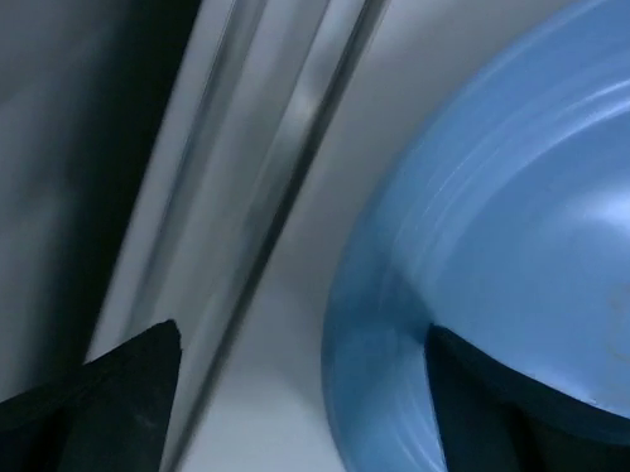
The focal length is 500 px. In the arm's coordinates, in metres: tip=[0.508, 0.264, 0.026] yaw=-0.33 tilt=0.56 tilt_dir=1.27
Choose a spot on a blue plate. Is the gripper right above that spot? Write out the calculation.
Blue plate: at (552, 224)
Spot straight below the gripper: (306, 331)
Offset right in the image ~ 0.068 m
Offset up in the image ~ 0.035 m
Image right, in the arm's axes = (cos(yaw), sin(yaw)) = (cos(-0.33), sin(-0.33)) = (0.946, -0.324)
Image up, in the arm's axes = (-sin(yaw), cos(yaw)) = (0.324, 0.946)
Move = offset right * image right + offset up * image up = 0.068 * (0.946, -0.324) + 0.035 * (0.324, 0.946) = (0.076, 0.011) m
Target = tip + move = (0.508, 0.264) + (0.076, 0.011) = (0.584, 0.275) m
Length of the move = sqrt(0.076**2 + 0.011**2) = 0.077 m
Lined up (within 0.02 m)? 0.077 >= 0.02, so no
